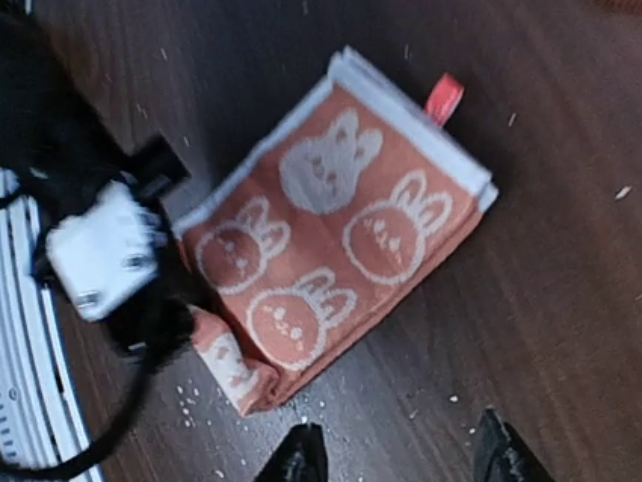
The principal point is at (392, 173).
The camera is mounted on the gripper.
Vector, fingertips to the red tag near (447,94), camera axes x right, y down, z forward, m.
0.031, -0.102, 0.209
